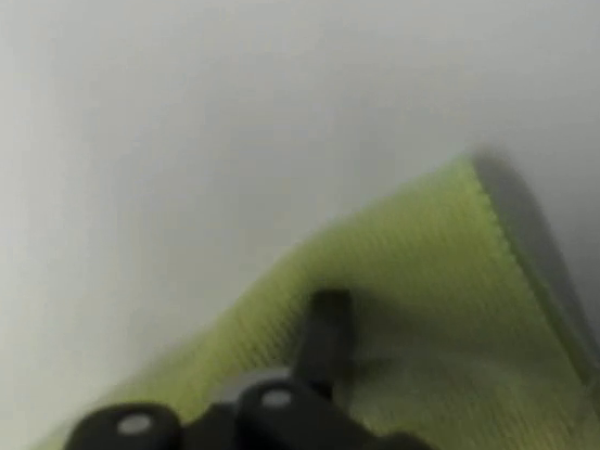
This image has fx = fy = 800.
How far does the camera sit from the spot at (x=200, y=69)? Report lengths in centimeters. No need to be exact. 16 cm
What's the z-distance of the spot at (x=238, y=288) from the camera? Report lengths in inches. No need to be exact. 7 in
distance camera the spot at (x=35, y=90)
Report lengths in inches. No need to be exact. 7 in
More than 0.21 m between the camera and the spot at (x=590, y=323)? no
